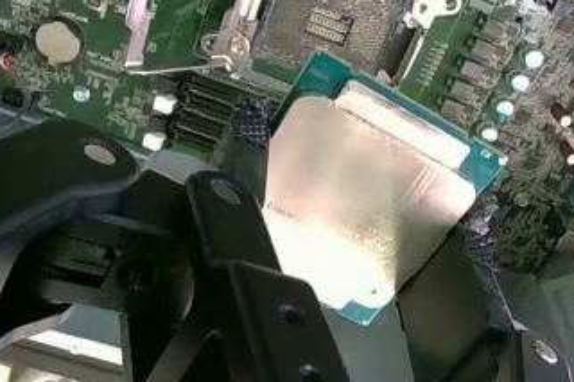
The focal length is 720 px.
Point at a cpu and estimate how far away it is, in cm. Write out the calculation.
Location: (372, 199)
Edges: (271, 136), (438, 248)
Size in pixels = √((438 − 271)² + (248 − 136)²) = 201 px
True size ≈ 4.2 cm
Distance = focal length × true size / size in pixels = 720 × 4.2 / 201 = 15.0 cm
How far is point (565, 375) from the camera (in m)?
0.11
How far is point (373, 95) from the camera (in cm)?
14.0
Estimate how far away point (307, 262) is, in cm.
15.1
